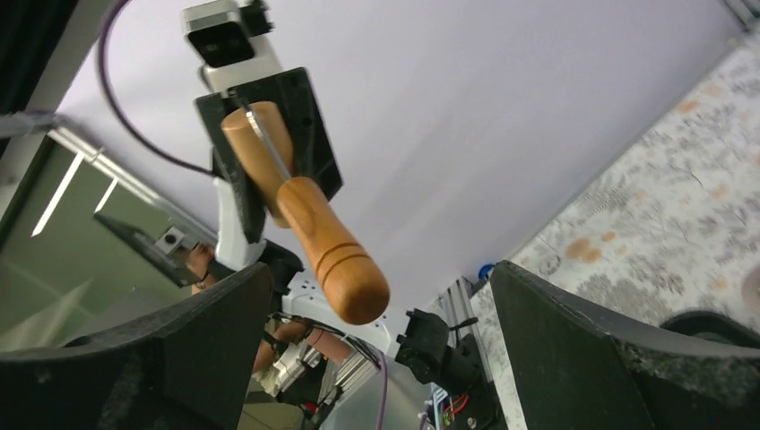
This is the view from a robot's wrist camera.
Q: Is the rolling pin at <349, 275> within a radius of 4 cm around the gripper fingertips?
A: Yes
